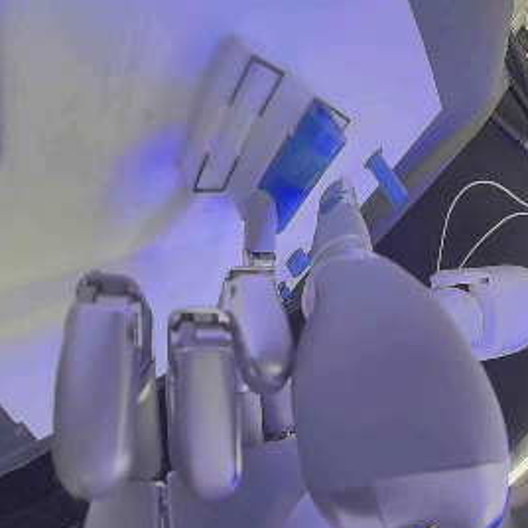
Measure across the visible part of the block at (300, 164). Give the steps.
Actual size ≈ 2.2 cm
Endpoints: (280, 150), (318, 178)
Apparent size = √((318 − 280)² + (178 − 150)²) = 47 px
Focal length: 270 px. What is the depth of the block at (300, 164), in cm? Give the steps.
Distance = focal length × actual size / apparent size = 270 × 2.2 / 47 = 12.6 cm
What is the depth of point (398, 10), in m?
0.115
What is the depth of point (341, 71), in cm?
12.9
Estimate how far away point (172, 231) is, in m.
0.137
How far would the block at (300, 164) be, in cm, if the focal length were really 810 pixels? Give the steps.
Distance = focal length × actual size / apparent size = 810 × 2.2 / 47 = 37.9 cm
